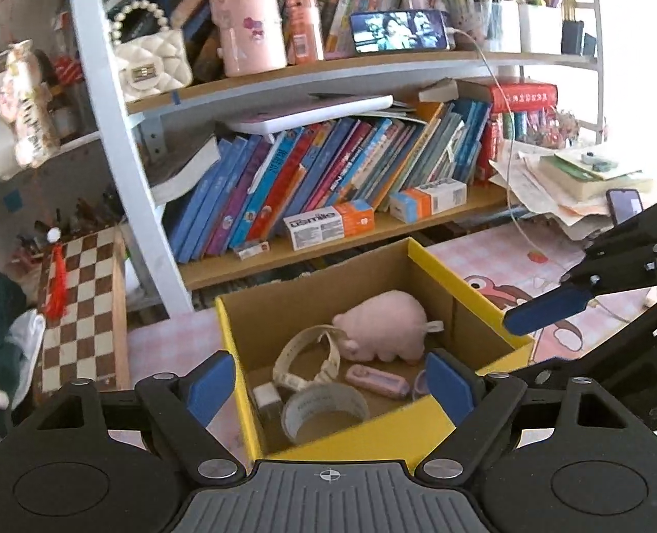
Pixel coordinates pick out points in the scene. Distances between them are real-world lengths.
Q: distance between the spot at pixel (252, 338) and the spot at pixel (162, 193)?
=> ~26.5 cm
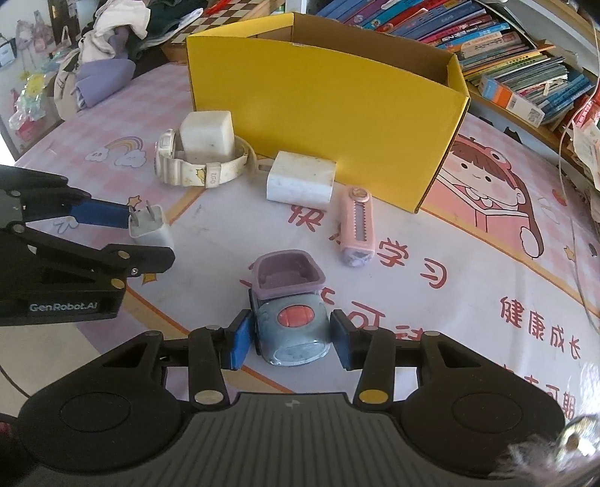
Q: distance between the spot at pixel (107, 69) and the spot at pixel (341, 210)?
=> ~48.7 cm
